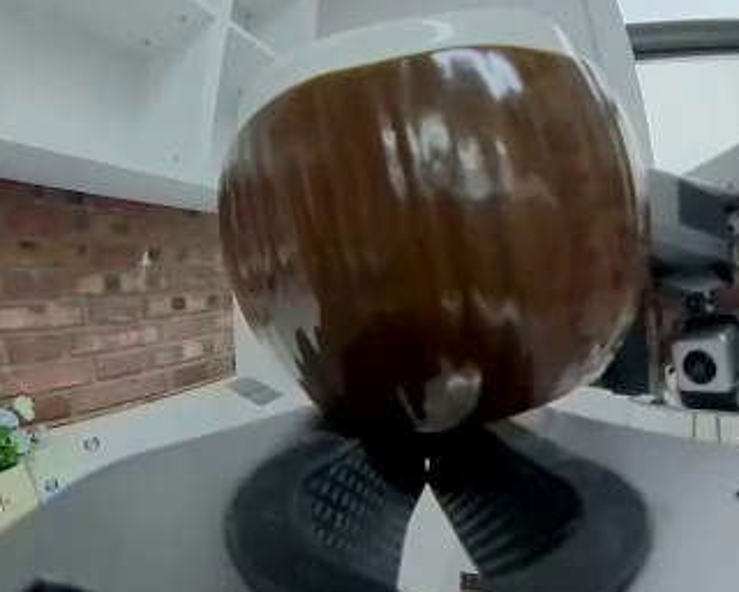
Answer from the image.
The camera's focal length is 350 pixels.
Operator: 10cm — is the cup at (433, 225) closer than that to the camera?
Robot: yep
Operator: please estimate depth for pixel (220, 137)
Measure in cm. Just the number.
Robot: 82.8
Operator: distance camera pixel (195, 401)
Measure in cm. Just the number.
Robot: 80.6
